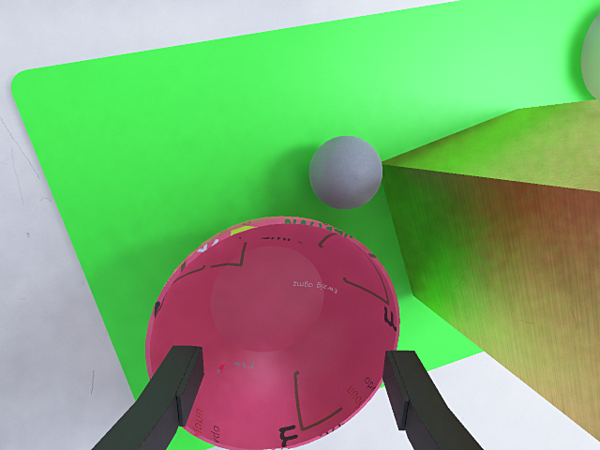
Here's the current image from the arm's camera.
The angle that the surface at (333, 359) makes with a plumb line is 33°.
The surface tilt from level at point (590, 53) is 90°.
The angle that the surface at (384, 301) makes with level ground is 81°.
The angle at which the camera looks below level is 72°.
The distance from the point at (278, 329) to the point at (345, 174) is 11 cm.
